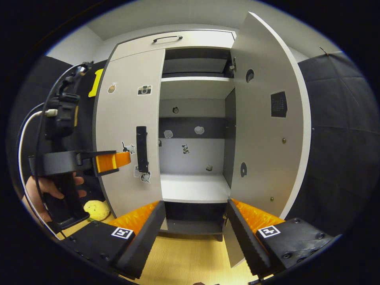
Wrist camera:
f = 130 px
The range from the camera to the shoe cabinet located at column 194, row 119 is 0.63 metres.
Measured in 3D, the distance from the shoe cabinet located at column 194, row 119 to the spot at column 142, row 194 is 0.46 metres.
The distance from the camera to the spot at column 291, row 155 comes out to 0.12 metres.
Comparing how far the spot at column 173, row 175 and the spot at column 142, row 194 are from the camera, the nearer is the spot at column 142, row 194.
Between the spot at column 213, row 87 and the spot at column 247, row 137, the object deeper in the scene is the spot at column 213, row 87.
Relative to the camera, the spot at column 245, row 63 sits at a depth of 0.23 metres.
